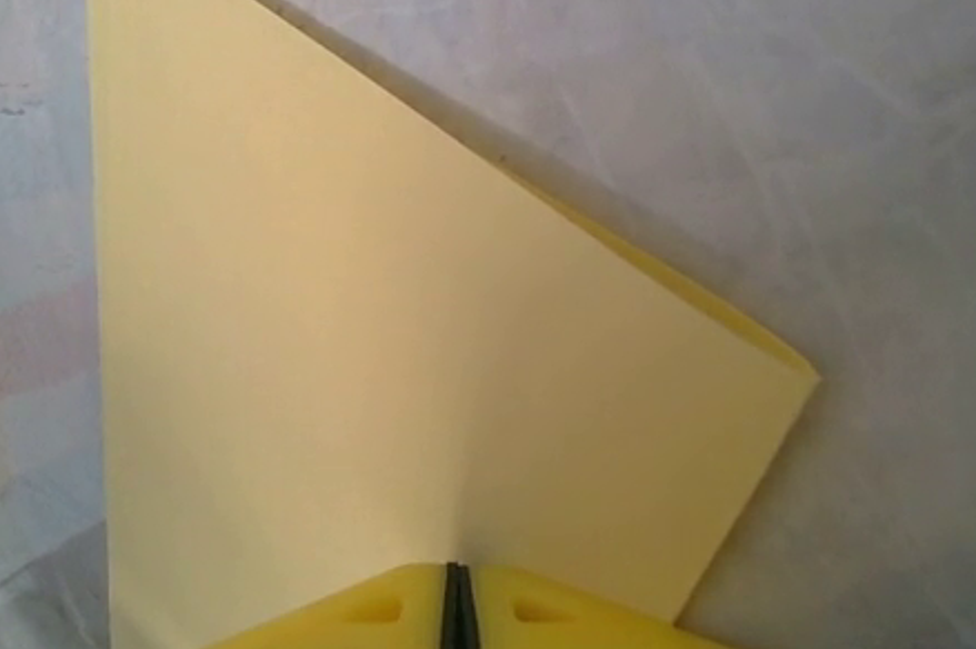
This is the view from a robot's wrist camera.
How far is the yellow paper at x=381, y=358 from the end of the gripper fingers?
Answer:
2.8 centimeters
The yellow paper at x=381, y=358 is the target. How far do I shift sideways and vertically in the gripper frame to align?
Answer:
left by 0.8 centimeters / up by 2.5 centimeters
